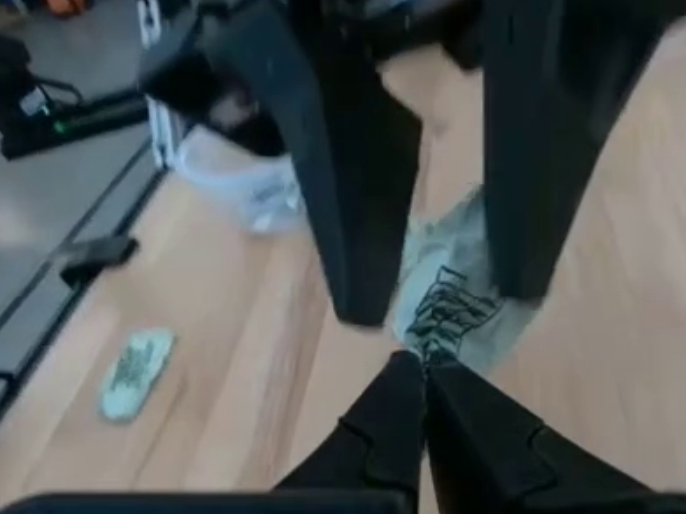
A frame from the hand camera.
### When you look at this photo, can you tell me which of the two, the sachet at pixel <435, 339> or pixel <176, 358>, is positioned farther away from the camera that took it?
pixel <176, 358>

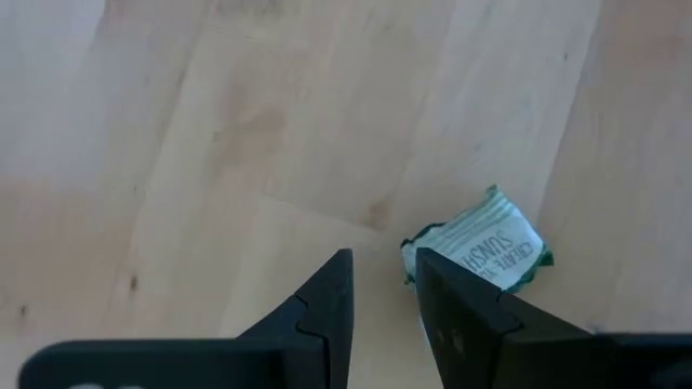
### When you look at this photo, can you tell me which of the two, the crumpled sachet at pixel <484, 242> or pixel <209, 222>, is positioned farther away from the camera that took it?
pixel <209, 222>

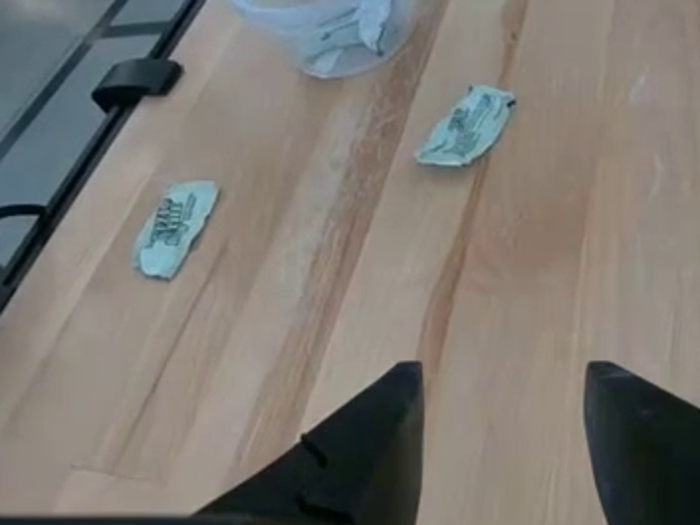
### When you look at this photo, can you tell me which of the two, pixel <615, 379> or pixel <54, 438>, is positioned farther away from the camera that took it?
pixel <54, 438>

